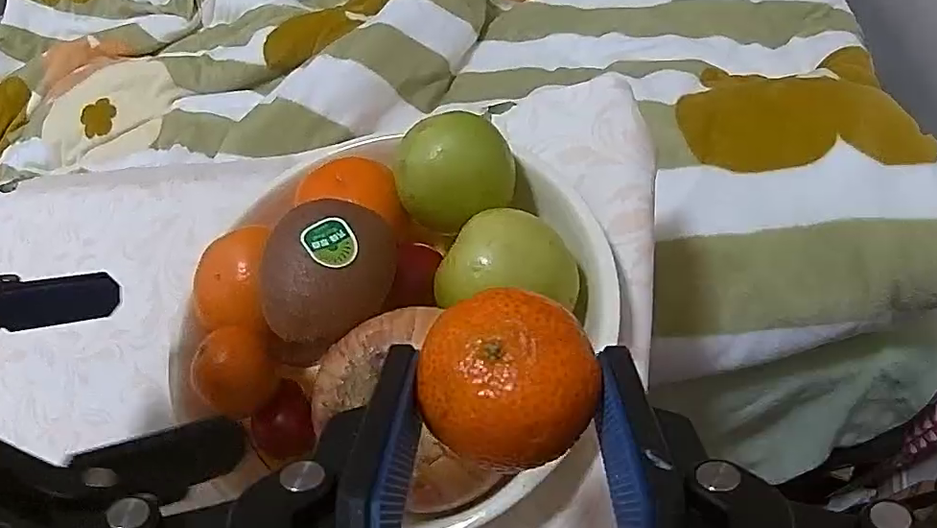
In a left-right flipped copy of this picture, which side would the small orange seen at x=510, y=377 be on relative to the kiwi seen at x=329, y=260, right or left?
Answer: Left
Which is nearer the left edge of the frame, the kiwi or the small orange seen at x=510, y=377?
Answer: The kiwi
If you scatter-plot the objects' pixel coordinates on matplotlib's default y-up axes without inverting them, which of the small orange seen at x=510, y=377 or the kiwi is plotted lower?
Answer: The kiwi
A robot must reject the incorrect claim about distance to the camera. Which does it reject: the small orange seen at x=510, y=377 is nearer or the kiwi is nearer?
Answer: The kiwi is nearer
If you slide a sheet of paper down over the printed photo from its top edge, which of the small orange seen at x=510, y=377 or the kiwi gets hidden first?
Answer: The kiwi
